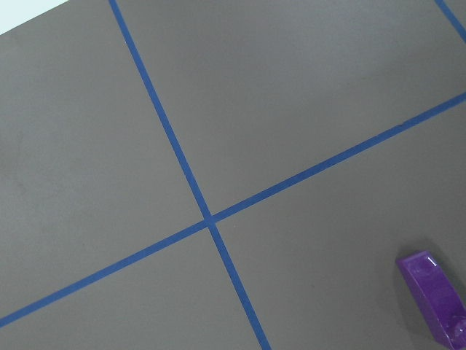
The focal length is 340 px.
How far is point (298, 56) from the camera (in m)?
0.458
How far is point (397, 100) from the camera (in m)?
0.431
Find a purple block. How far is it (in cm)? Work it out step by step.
Position in the image: (440, 305)
Edge pixels: (420, 309), (455, 291)
Apparent size = sqrt((455 - 420)^2 + (309 - 291)^2) = 39 px
Physical size ≈ 4.2 cm
Depth = focal length * physical size / apparent size = 340 * 4.2 / 39 = 36.6 cm
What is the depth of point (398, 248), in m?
0.397
